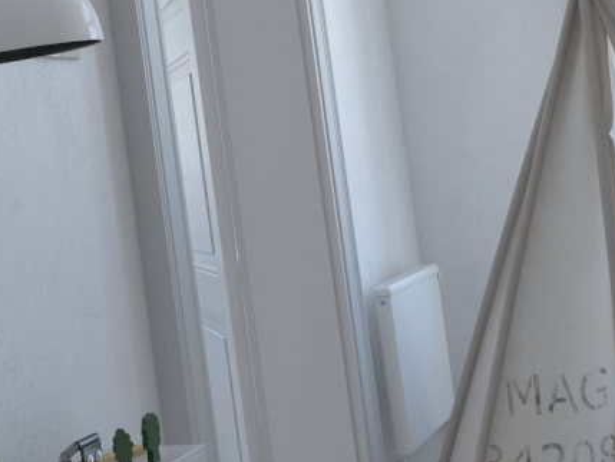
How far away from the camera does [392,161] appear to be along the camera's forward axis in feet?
11.4

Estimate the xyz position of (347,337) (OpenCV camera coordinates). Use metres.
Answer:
(0.09, 0.24, 2.88)

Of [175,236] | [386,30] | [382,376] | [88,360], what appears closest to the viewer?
[88,360]

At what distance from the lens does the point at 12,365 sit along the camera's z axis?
5.61 feet

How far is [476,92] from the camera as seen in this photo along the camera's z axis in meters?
3.54

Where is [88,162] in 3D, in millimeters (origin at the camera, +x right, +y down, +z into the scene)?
(-338, -105, 1947)

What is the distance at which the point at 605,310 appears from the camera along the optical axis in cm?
260

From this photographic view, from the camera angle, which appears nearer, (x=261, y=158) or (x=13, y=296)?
(x=13, y=296)

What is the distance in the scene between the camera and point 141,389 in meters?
2.03

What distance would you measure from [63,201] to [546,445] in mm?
1209

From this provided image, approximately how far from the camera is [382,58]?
3.50 meters

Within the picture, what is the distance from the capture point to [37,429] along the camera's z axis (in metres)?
1.75

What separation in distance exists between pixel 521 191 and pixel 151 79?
43.5 inches

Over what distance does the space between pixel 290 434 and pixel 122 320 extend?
1.02 m

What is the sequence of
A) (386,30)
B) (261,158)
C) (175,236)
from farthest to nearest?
(386,30)
(261,158)
(175,236)

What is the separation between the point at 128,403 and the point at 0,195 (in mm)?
439

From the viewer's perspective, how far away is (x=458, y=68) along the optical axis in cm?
355

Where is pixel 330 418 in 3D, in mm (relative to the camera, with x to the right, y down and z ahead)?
(51, 418, 2900)

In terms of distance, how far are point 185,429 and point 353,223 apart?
988mm

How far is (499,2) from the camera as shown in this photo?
11.5ft

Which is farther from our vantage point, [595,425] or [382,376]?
[382,376]

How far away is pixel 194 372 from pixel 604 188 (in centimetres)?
96

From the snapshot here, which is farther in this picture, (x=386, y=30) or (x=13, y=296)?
(x=386, y=30)
